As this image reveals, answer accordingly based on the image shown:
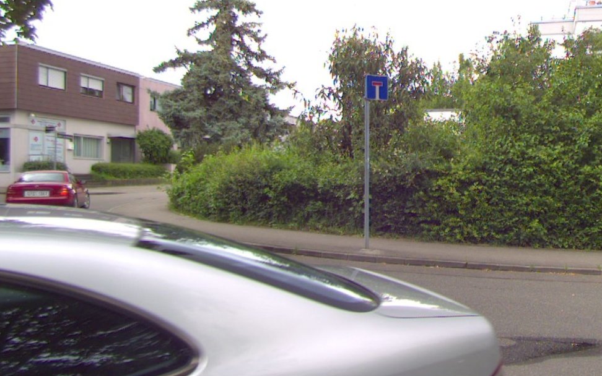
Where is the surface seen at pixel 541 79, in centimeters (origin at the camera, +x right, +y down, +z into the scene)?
(452, -197, 1091)

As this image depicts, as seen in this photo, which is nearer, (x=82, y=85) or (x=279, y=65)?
(x=279, y=65)

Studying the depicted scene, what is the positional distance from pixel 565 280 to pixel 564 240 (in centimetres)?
305

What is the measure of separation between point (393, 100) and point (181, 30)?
12.2 m

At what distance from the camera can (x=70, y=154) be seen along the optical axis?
123ft

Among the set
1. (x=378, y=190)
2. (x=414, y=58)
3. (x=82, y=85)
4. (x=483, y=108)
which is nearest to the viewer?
(x=483, y=108)

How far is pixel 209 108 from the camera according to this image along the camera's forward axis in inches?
908

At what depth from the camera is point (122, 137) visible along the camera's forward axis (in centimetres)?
4158

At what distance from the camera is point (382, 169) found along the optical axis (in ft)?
39.8

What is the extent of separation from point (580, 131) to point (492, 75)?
338 centimetres

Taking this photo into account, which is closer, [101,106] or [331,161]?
[331,161]

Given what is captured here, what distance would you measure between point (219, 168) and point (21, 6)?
6.14 m

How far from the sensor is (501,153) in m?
11.0

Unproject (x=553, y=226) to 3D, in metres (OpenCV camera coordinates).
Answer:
(4.68, 0.68, 10.77)

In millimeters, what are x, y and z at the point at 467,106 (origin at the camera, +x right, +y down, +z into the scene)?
(4224, -1977, 14966)

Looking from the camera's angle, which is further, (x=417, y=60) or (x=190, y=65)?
(x=190, y=65)

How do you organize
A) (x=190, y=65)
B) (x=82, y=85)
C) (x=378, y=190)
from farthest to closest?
(x=82, y=85)
(x=190, y=65)
(x=378, y=190)

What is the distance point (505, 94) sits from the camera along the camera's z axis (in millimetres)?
11257

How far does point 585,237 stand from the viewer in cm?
1055

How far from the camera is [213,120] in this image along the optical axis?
73.7 ft

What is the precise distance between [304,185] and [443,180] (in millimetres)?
3647

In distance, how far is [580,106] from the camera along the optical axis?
11.2 m

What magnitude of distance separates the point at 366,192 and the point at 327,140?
3019 millimetres
